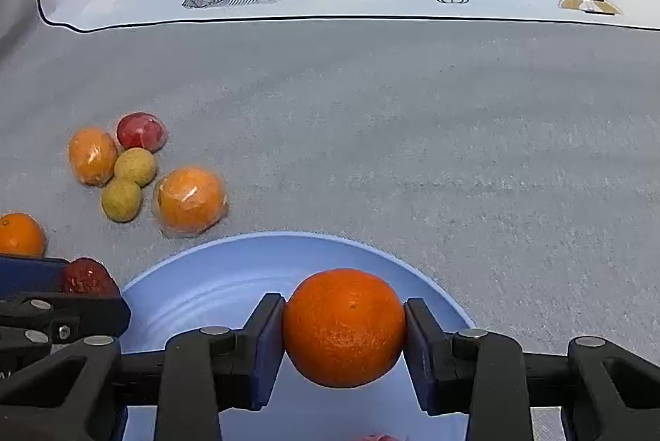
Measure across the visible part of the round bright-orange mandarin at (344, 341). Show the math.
Real span ≈ 3.1 cm
Edges: (344, 269), (344, 388)
Apparent span = 388 − 269 = 119 px
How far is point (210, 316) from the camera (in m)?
0.25
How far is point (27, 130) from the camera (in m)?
0.38
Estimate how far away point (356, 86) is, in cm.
38.8
